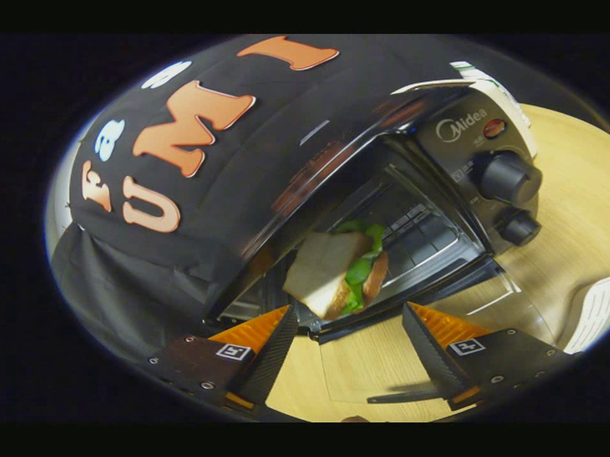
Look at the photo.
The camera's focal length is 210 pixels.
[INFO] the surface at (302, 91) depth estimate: 378 mm
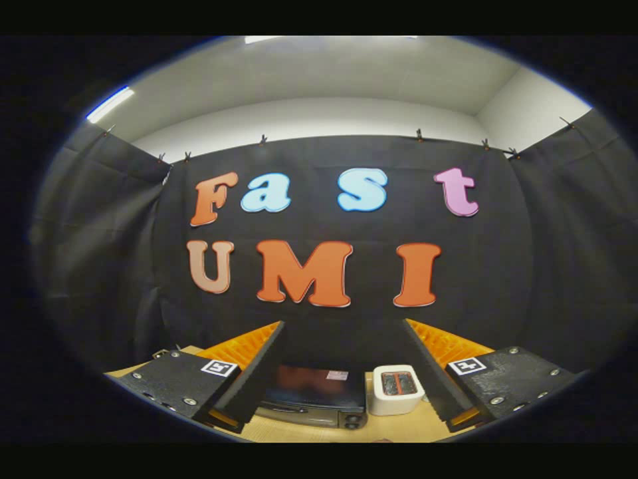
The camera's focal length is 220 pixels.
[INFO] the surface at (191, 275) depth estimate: 803 mm
